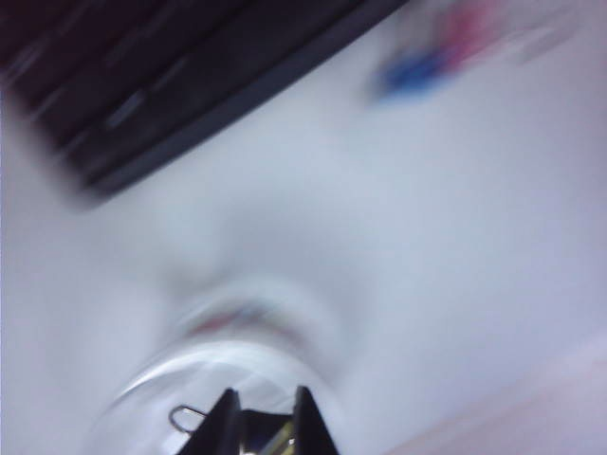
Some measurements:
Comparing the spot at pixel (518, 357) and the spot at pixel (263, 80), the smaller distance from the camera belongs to the spot at pixel (263, 80).
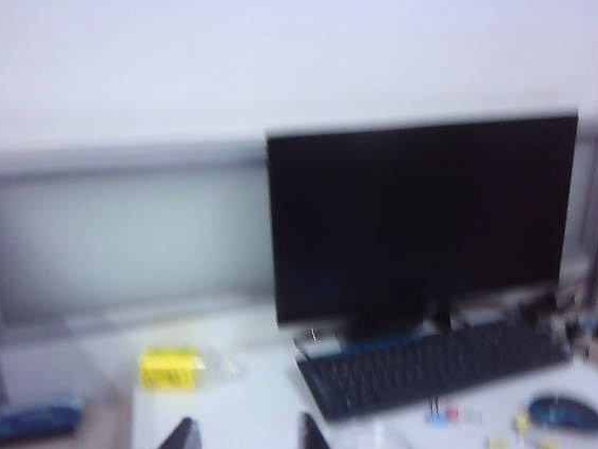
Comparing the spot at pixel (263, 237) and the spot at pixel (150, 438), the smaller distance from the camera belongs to the spot at pixel (150, 438).
